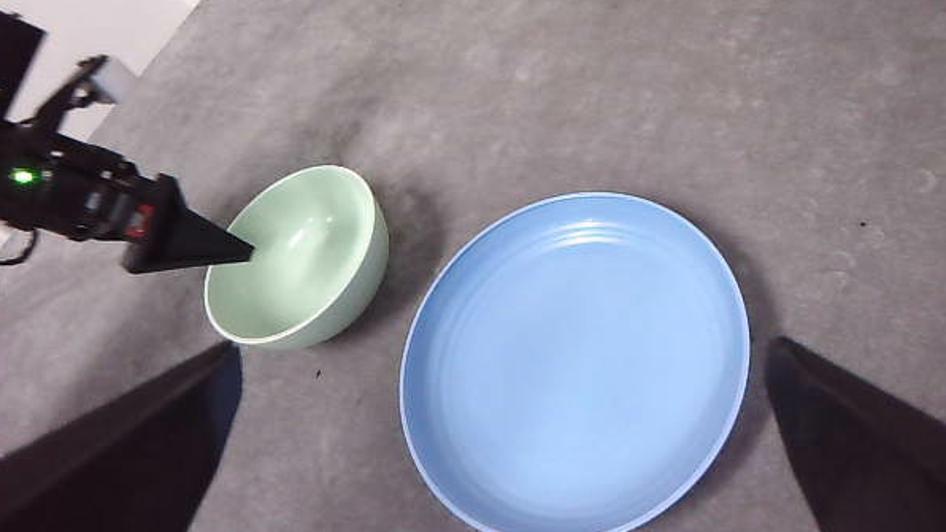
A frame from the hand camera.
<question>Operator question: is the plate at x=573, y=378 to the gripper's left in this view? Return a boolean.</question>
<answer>false</answer>
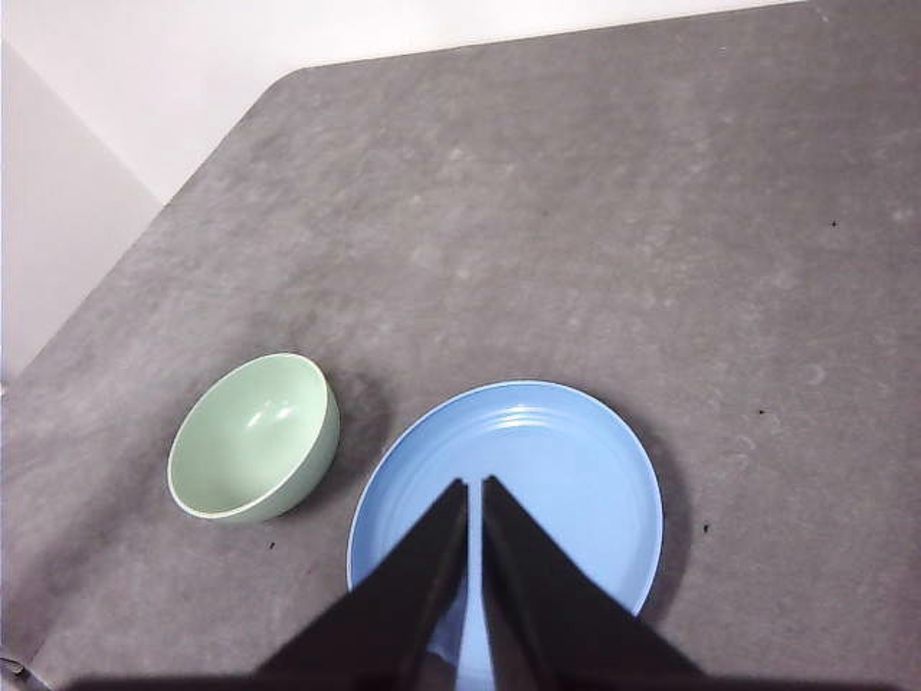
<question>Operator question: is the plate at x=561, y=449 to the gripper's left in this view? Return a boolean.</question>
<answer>false</answer>
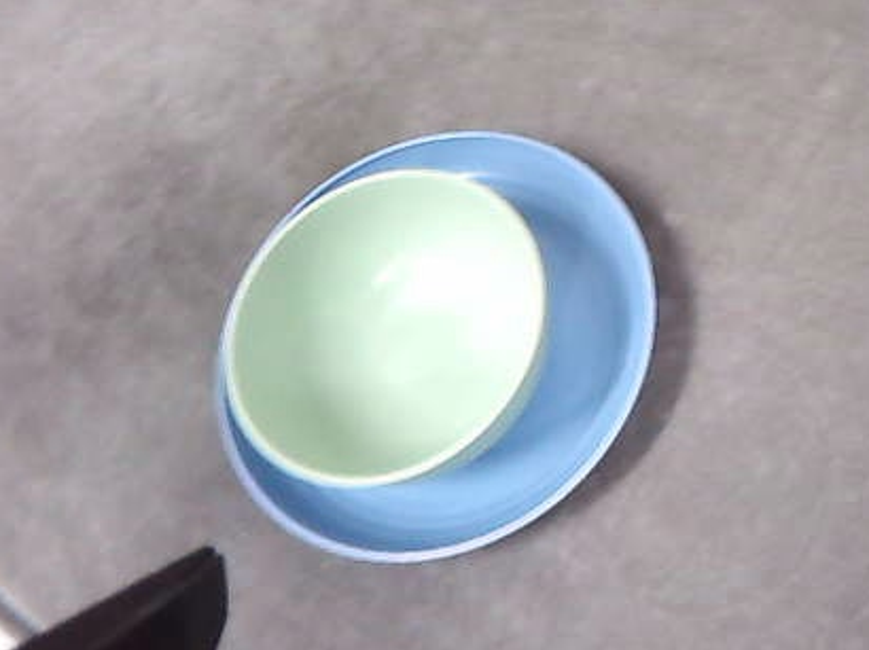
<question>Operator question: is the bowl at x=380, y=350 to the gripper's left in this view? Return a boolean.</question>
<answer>true</answer>
